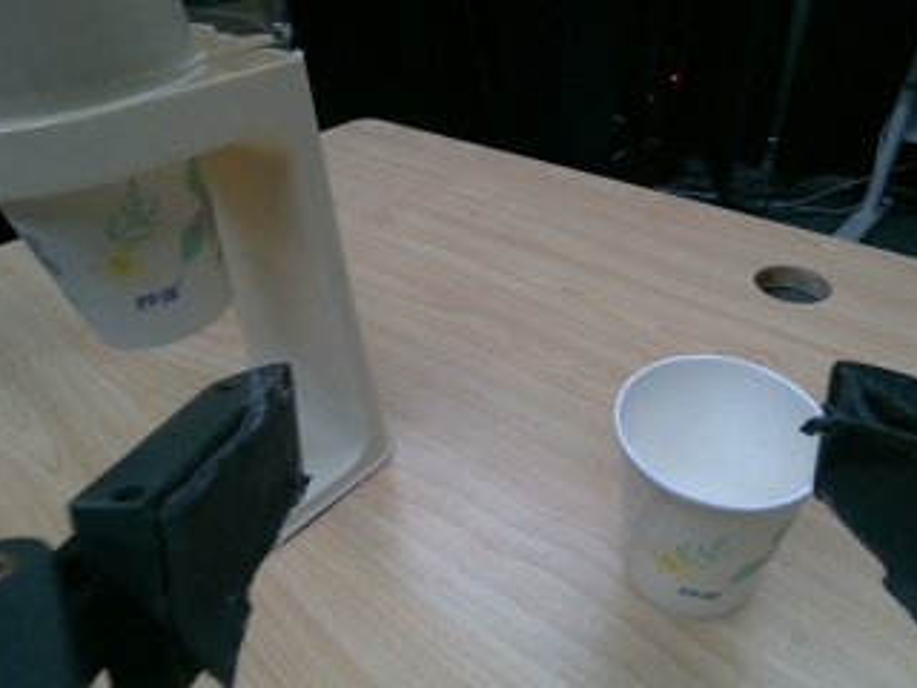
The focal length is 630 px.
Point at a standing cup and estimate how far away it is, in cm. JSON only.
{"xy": [714, 480], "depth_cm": 25.7}
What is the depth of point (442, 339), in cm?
39.3
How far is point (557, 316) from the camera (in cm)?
40.9
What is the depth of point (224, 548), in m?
0.070
